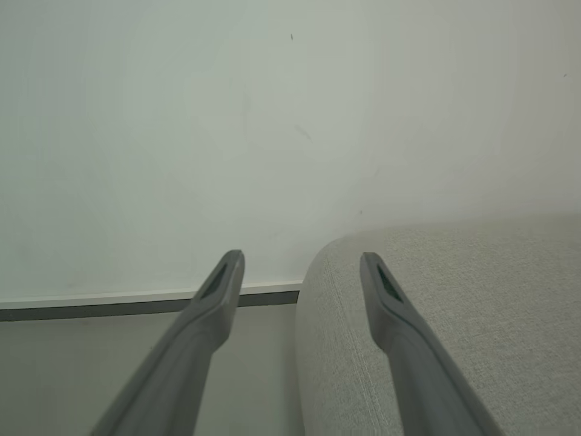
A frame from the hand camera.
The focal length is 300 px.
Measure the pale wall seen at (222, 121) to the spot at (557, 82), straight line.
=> Roughly 66.2 cm.
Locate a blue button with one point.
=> I can't see the blue button here.
